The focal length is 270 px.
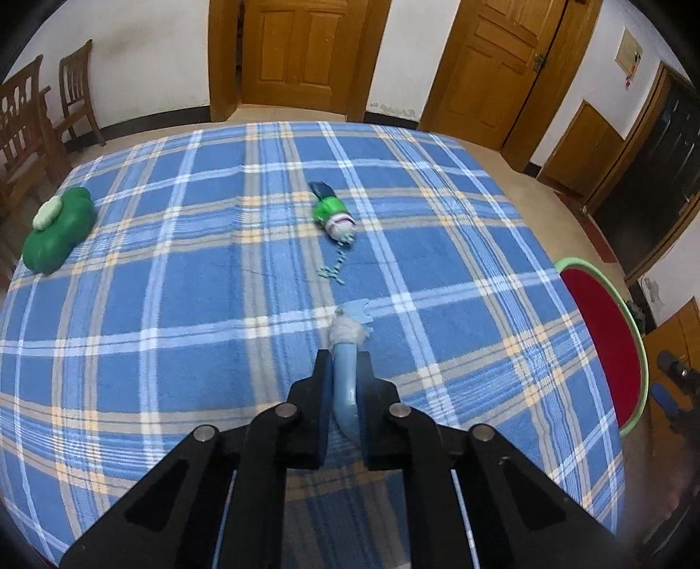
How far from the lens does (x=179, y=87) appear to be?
1.079m

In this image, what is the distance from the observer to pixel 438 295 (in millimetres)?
167

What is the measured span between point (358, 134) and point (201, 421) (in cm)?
31.1

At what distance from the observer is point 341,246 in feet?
0.580

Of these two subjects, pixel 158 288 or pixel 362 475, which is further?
pixel 158 288

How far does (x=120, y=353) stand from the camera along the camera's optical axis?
0.365 feet

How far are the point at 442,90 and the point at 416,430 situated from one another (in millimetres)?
1829

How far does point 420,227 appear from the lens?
0.657 feet

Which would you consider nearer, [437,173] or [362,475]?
[362,475]

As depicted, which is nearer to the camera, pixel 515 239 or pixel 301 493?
pixel 301 493

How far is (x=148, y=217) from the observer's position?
0.547ft

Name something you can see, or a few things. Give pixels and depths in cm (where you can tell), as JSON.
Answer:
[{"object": "bin", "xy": [607, 343]}, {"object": "counter", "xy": [174, 349], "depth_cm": 12.1}]

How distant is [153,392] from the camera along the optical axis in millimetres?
106

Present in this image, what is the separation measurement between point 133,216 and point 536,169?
2.476 m

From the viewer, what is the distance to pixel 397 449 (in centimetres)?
6.2

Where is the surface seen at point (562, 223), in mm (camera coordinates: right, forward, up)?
(1541, 1424, 470)

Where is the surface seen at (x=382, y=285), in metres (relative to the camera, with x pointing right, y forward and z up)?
(0.022, 0.165, 0.003)

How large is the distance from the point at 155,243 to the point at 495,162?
217.6 cm
